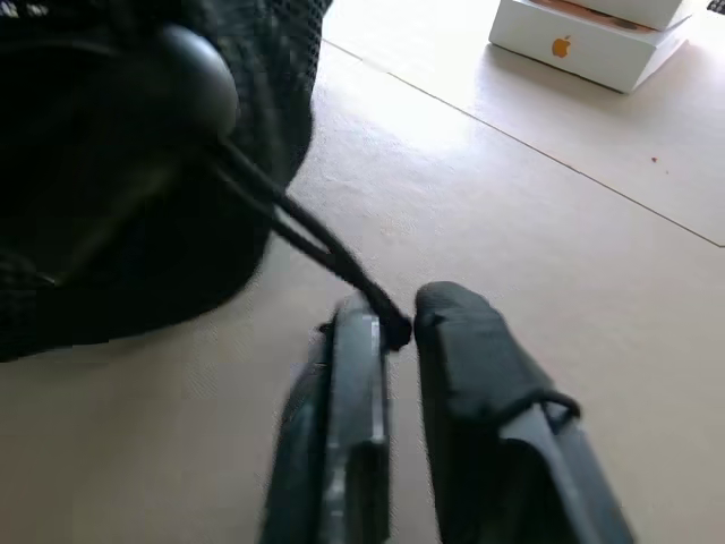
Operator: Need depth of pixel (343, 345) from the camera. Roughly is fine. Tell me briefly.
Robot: About 7 centimetres from the camera.
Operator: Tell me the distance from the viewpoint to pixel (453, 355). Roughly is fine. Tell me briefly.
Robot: Somewhere near 6 centimetres.
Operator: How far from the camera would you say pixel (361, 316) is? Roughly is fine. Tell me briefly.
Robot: It's 8 centimetres away.
